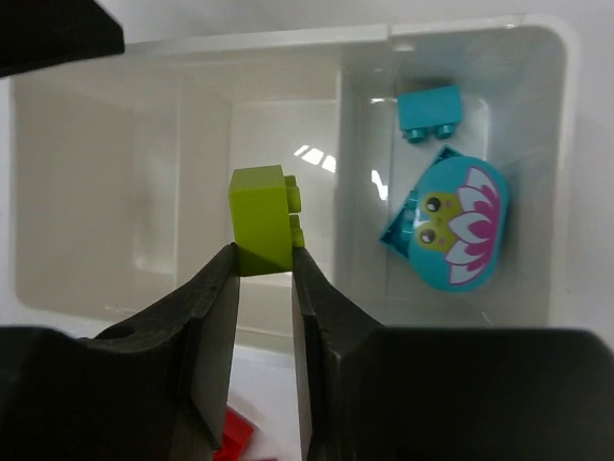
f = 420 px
Planning a pinch grasp on the lime brick near x=262, y=215: how wide is it? I need it in centimetres.
2.3
How long is the lime brick near x=262, y=215 in reality? I need it in centimetres.
4.0
What is the depth value of the tray near x=251, y=44? I need it in centimetres.
18.2
How much distance separates the camera from the lime brick near x=262, y=215? I need it in centimetres.
14.0
